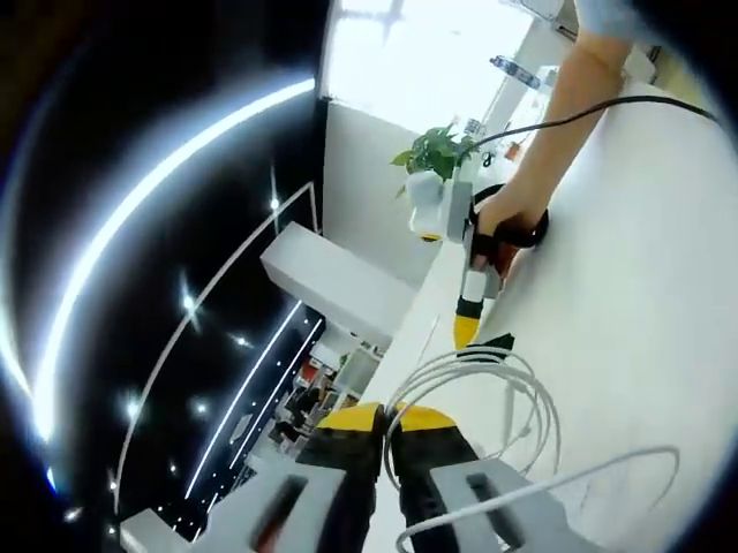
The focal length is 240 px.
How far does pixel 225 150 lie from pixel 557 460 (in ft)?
8.457

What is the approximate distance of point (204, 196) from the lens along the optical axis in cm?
173.8

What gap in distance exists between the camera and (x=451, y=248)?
0.896m

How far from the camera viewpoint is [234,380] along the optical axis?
377.8 centimetres

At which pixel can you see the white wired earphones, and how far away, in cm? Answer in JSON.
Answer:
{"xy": [498, 398], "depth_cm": 16.5}

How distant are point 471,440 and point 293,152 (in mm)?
3116

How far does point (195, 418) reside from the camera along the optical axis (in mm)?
2904

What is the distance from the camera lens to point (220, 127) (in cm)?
115.9

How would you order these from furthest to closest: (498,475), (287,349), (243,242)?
(287,349)
(243,242)
(498,475)

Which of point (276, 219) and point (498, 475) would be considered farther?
point (276, 219)

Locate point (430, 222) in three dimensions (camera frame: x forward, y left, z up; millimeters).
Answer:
(247, -52, 72)

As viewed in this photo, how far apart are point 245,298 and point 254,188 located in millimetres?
1676

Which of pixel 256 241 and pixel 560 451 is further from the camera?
pixel 256 241

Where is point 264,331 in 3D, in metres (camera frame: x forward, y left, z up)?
(4.148, 2.170, -0.755)

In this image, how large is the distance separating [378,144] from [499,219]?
8.587 ft

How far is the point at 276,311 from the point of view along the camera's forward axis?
420.0 centimetres

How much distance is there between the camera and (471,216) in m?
0.230

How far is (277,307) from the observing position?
417.7 cm
